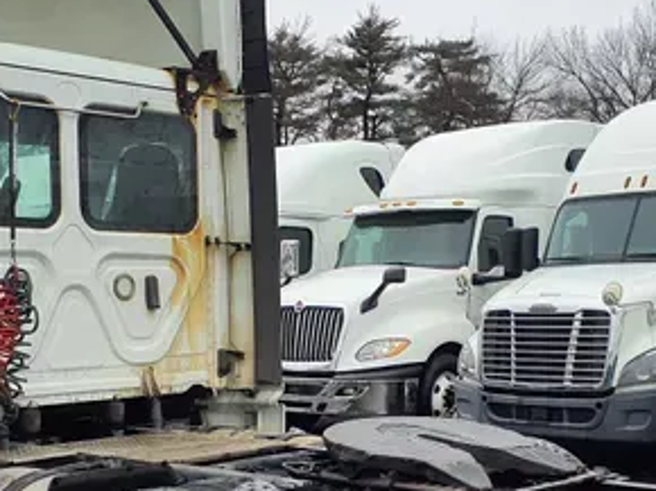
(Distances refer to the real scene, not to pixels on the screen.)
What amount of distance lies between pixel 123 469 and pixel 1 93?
186 centimetres

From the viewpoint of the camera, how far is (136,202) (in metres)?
5.91

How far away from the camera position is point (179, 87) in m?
6.06

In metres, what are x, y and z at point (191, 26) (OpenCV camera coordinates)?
(-0.73, -1.15, 6.41)

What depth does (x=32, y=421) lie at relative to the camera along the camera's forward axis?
552 cm

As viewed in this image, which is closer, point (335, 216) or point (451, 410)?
point (451, 410)

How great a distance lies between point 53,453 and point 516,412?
17.9 ft

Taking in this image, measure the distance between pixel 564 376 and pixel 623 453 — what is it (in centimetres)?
112

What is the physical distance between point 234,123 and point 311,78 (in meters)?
38.8

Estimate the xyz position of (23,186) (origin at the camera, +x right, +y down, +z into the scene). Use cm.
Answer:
(-140, -26, 549)

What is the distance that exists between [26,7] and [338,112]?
3902 cm

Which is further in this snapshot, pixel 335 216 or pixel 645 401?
pixel 335 216

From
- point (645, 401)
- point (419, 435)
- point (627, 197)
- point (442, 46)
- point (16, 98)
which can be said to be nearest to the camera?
point (419, 435)

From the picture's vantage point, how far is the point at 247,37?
6.32 m

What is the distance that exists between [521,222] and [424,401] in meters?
2.40

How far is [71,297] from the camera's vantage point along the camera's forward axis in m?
5.59

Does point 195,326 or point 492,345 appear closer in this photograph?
point 195,326

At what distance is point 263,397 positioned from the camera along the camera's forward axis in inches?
246

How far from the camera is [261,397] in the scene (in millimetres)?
6239

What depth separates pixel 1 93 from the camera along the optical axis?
537 cm

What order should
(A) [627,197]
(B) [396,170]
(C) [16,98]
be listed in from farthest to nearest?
(B) [396,170] > (A) [627,197] > (C) [16,98]

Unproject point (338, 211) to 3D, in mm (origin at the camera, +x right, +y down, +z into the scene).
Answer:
(130, -418, 15068)

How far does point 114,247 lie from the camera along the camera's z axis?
18.9 feet
